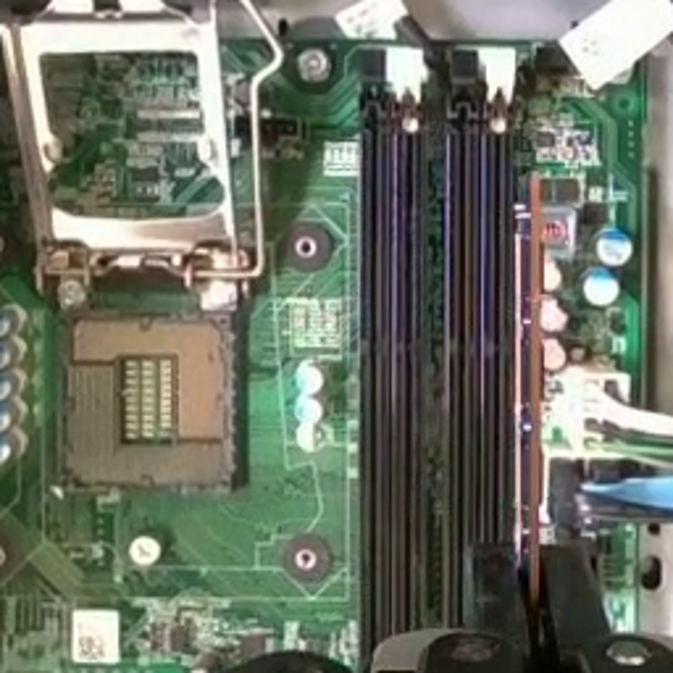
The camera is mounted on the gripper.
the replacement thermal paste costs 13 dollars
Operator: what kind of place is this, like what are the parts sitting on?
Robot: a computer motherboard
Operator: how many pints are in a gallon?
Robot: there are 8 pints in a gallon.
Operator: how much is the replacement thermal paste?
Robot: the replacement thermal paste is 13 dollars.
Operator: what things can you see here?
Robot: there's a green circuit board with an empty cpu socket, a raised metal bracket, long black memory slots, some capacitors, cables, and black gripper fingers at the bottom.
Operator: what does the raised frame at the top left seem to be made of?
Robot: shiny metal
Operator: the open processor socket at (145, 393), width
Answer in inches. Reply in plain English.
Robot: Maybe 1.5in.
